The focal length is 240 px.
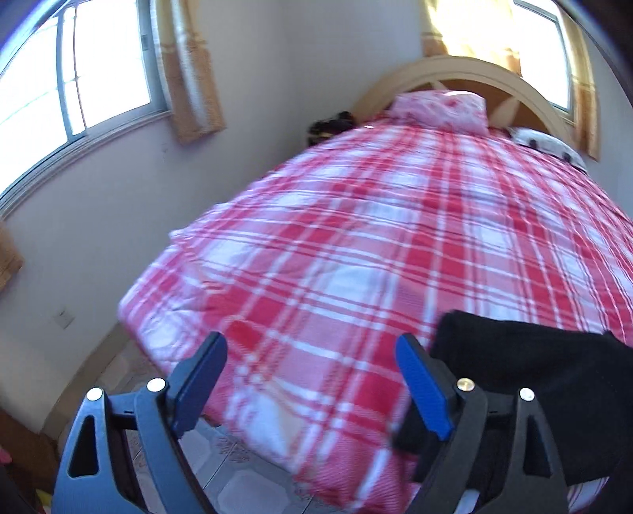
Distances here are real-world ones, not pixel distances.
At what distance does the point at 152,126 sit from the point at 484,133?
1.678 meters

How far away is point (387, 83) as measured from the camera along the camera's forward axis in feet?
4.288

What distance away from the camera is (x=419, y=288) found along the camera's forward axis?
0.225 m

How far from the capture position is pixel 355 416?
14.9 centimetres

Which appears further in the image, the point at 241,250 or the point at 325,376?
the point at 241,250

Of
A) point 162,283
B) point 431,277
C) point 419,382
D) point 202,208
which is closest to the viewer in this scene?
point 419,382

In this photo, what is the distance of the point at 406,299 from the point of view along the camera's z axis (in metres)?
0.219

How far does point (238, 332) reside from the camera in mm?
206

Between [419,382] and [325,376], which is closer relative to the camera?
[419,382]

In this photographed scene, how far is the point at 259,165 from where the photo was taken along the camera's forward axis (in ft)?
5.135

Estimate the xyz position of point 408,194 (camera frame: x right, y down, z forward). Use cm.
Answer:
(17.4, -13.4, 38.9)

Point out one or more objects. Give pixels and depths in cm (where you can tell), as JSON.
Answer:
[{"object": "window", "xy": [79, 79]}, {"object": "black pants", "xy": [554, 384]}, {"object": "pink pillow", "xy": [443, 107], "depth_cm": 91.8}, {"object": "curved wooden headboard", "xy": [467, 71]}, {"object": "red-and-white plaid cover", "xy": [356, 237], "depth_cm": 30.3}]

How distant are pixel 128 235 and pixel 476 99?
6.420ft

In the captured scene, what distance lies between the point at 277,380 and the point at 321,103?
2071 mm

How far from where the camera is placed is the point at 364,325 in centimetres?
20.8

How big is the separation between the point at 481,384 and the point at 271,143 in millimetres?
1834

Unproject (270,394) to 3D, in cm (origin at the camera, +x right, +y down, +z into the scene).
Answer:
(-2.9, 9.3, 16.3)

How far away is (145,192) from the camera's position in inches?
37.16
